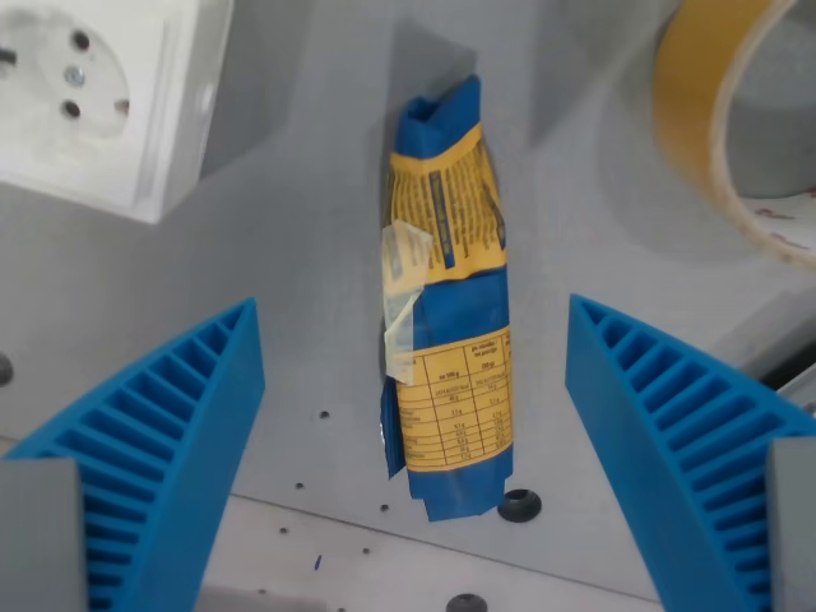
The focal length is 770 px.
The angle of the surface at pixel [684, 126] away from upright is 1 deg.
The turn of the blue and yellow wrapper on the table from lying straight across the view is 87 deg.
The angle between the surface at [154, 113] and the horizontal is 22 deg.
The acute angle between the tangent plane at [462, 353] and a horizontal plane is 9 deg.
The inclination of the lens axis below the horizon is 64 deg.
